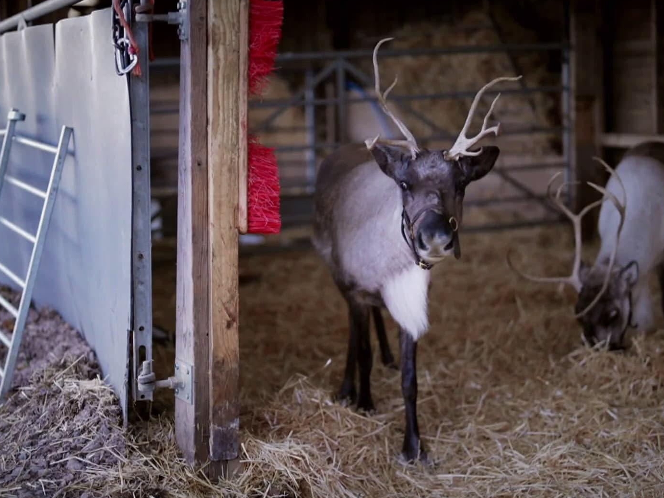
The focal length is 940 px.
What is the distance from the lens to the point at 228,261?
3.73 meters

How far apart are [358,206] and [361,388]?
951mm

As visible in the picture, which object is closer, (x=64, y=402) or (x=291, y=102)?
(x=64, y=402)

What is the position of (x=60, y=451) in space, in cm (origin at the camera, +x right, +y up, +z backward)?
(-109, -82, -381)

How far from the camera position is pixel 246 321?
667cm

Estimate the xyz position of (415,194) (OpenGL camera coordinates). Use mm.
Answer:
(358, 234, -4013)

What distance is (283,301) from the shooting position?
725 cm

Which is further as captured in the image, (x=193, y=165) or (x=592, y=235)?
(x=592, y=235)

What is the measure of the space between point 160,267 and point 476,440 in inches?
178

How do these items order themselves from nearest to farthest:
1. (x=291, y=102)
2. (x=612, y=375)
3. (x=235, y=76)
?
1. (x=235, y=76)
2. (x=612, y=375)
3. (x=291, y=102)

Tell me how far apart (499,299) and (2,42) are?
3.88 meters

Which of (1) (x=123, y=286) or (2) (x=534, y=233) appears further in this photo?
(2) (x=534, y=233)

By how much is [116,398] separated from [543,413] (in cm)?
219

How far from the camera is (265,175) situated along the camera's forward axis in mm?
3826

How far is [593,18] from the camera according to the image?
8.53 metres

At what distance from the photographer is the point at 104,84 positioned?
3.92 metres

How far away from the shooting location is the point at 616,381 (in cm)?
513

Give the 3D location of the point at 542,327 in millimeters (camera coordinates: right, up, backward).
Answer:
(1404, -520, -6203)

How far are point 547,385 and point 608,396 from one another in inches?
14.5

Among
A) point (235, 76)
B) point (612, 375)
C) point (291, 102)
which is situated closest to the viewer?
point (235, 76)

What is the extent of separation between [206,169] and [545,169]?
19.8 ft

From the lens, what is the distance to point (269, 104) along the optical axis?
7.72 metres

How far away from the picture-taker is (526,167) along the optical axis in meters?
9.04
